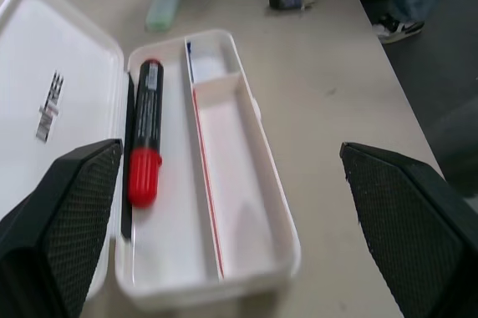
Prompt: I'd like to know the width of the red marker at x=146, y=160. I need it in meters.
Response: 0.016

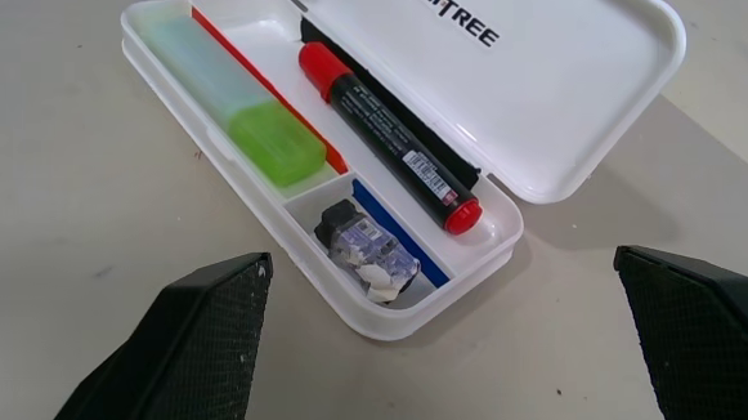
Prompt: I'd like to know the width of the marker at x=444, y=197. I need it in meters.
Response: 0.017

